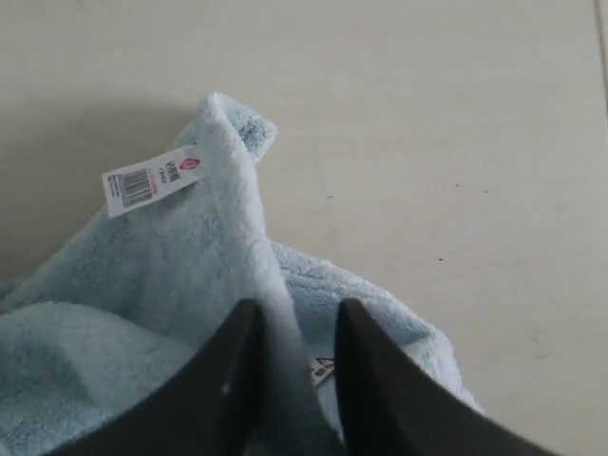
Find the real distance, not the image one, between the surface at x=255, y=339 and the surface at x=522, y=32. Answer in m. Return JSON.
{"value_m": 0.273}
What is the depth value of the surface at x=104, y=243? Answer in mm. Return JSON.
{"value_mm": 247}
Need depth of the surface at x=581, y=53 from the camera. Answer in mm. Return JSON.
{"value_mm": 296}
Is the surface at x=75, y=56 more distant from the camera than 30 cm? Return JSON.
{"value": false}
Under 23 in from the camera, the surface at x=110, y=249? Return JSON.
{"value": true}
